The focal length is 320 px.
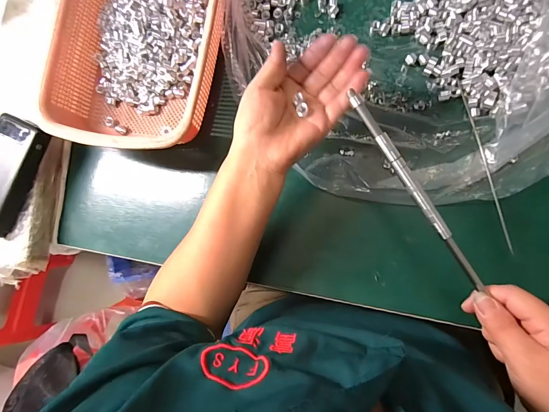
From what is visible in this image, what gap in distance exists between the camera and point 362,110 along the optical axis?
28.0 cm

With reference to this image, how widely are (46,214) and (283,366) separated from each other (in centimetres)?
40.9

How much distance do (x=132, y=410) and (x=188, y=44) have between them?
417 millimetres

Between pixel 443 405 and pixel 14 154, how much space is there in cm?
52.0

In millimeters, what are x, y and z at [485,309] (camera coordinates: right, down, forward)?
(184, 91, 282)

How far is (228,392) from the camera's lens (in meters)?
0.20

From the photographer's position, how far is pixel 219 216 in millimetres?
317

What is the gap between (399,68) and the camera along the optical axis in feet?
1.29

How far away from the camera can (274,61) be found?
12.09 inches

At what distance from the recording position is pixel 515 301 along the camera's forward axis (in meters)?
0.28

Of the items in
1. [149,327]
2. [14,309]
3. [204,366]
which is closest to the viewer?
[204,366]

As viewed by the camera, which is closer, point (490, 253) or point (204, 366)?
point (204, 366)

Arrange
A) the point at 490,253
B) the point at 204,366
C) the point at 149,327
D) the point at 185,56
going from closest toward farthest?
the point at 204,366, the point at 149,327, the point at 490,253, the point at 185,56

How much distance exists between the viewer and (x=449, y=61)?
370 millimetres

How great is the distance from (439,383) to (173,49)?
45.7 centimetres

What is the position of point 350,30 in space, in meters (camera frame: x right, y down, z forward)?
(0.097, -0.223, 0.412)

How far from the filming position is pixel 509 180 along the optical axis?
1.131 feet

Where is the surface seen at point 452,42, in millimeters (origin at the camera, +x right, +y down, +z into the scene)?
(206, -189, 374)

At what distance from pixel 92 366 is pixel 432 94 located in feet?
1.41

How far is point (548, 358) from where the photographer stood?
25.1cm

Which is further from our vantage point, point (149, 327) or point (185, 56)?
point (185, 56)

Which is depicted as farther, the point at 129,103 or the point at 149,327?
the point at 129,103

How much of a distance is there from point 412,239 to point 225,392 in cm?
26.7
